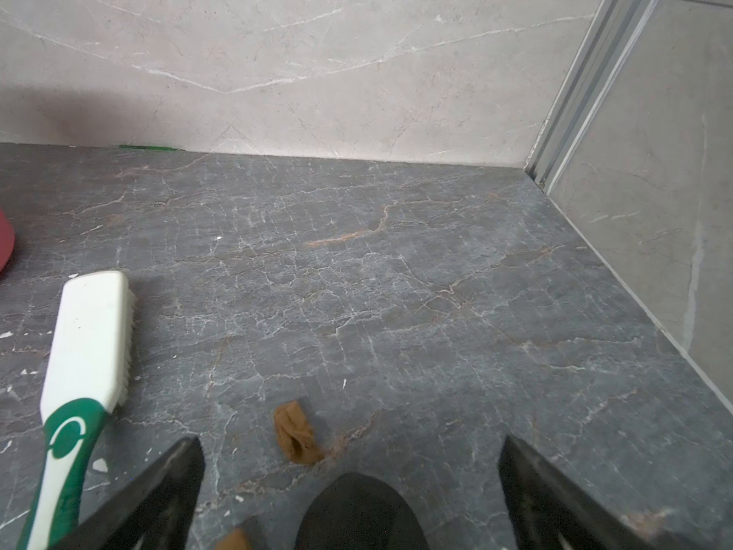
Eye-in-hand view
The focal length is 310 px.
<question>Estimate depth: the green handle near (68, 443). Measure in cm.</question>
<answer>Approximately 13.9 centimetres.</answer>
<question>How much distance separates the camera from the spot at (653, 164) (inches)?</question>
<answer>Its depth is about 13.2 inches.</answer>
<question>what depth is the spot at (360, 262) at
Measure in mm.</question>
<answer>Estimated at 280 millimetres.</answer>
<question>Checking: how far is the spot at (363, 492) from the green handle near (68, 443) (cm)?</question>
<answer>They're about 14.0 centimetres apart.</answer>
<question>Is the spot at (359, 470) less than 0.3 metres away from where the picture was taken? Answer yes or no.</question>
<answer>yes</answer>
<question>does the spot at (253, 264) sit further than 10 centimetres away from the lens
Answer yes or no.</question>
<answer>yes</answer>
